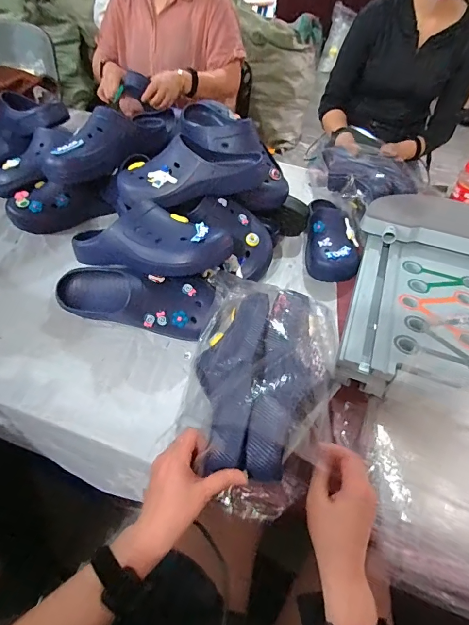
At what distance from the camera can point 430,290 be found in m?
0.707

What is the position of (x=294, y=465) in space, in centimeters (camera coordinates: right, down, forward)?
(8.2, 20.9, 51.8)

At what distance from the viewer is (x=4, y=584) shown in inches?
24.15

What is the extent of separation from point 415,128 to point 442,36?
252 mm

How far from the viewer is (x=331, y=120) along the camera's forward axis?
4.259 feet

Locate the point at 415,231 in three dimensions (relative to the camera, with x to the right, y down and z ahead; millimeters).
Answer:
(379, -170, 791)

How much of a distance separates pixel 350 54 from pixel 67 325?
47.30 inches

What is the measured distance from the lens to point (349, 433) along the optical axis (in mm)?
564

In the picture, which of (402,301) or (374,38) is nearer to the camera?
(402,301)

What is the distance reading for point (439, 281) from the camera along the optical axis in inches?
28.76

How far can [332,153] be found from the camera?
41.93 inches

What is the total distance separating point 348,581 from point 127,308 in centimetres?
43.1

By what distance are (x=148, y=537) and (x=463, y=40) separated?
1.496 metres

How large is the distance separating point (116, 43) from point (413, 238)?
123.9cm

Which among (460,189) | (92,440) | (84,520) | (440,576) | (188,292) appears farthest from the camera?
(460,189)

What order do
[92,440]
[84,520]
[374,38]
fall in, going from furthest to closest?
1. [374,38]
2. [84,520]
3. [92,440]

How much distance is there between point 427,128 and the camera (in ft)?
4.207

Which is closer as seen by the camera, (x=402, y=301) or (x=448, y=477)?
(x=448, y=477)

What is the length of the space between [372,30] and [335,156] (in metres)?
0.453

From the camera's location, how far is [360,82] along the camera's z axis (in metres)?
1.235

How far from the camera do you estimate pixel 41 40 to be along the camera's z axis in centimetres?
159.1

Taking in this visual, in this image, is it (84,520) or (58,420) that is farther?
(84,520)

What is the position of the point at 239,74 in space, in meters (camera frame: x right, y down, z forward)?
(0.016, -0.815, 1.292)
